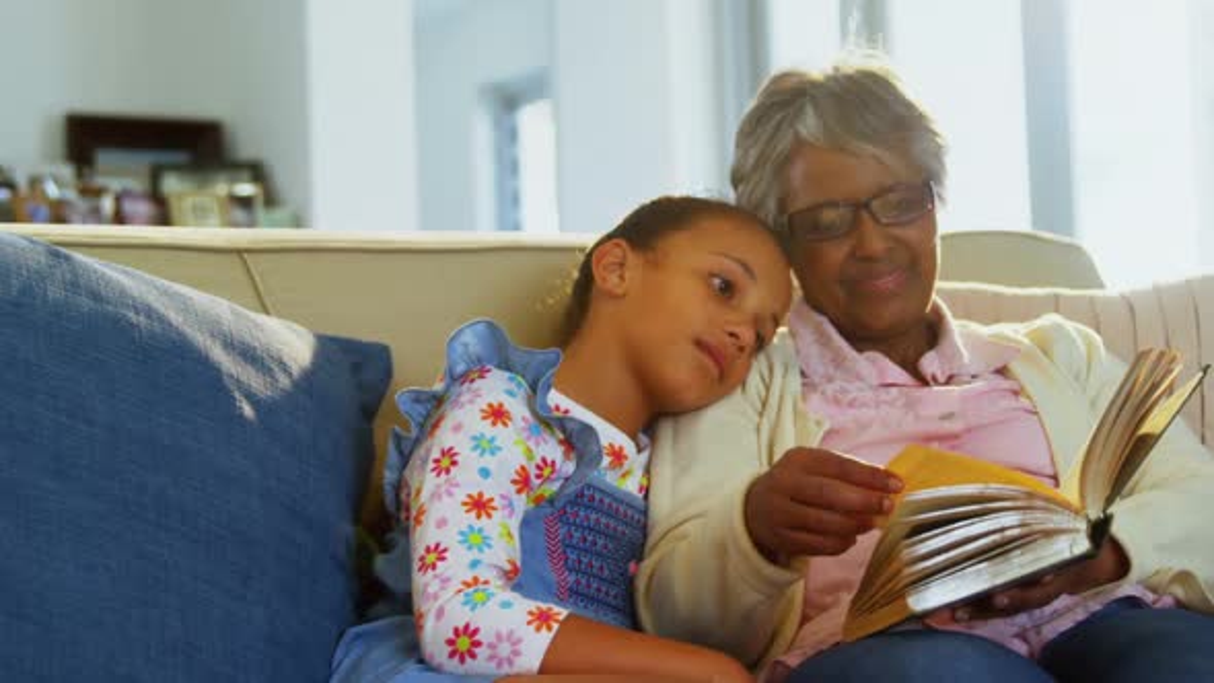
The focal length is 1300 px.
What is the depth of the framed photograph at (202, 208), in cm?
533.2
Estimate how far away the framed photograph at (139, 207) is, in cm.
527.0
